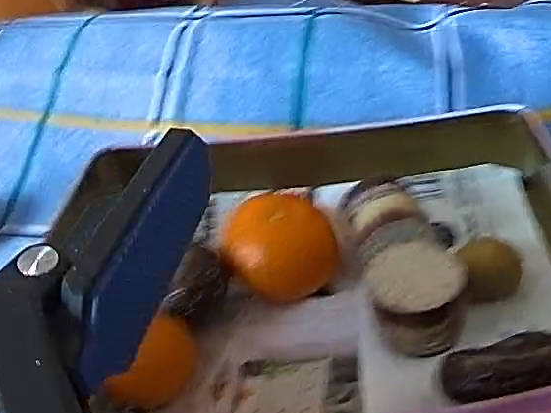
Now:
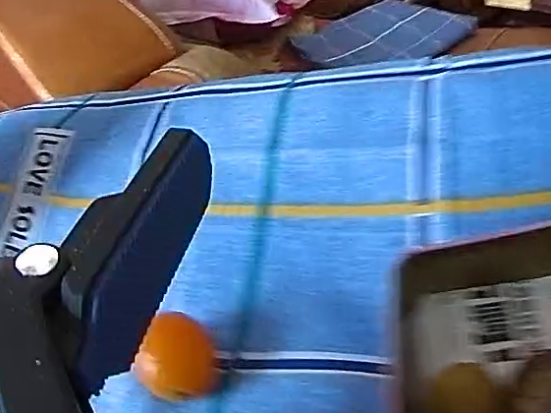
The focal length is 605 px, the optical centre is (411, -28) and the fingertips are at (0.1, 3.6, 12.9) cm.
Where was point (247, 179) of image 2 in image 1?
[37, 93]
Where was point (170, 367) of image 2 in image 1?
out of view
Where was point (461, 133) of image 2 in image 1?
[198, 69]
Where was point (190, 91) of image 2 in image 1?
[17, 23]
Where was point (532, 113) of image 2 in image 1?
[260, 58]
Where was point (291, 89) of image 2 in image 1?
[86, 25]
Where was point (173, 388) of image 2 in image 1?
out of view
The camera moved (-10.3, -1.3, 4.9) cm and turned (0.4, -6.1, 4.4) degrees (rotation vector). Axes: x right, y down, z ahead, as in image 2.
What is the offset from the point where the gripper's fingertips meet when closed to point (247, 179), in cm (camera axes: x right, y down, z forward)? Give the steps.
Match in image 1: (37, 93)
Lens distortion: too large to triangulate
Depth ≈ 28.3 cm
Right of the camera ≈ -8.2 cm
Down from the camera ≈ 10.4 cm
Offset = (right, down, depth) - fingertips = (-8.2, 10.4, 28.3) - (0.1, 3.6, 12.9) = (-8.3, 6.8, 15.4) cm
Would the fingertips close on that exact spot? no
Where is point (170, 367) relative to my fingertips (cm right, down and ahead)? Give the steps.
Match in image 1: out of view, so can't triangulate
Depth ≈ 18.3 cm
Right of the camera ≈ -9.3 cm
Down from the camera ≈ 15.2 cm
Offset = (right, down, depth) - fingertips = (-9.3, 15.2, 18.3) - (0.1, 3.6, 12.9) = (-9.4, 11.6, 5.4) cm
Would the fingertips close on that exact spot? no
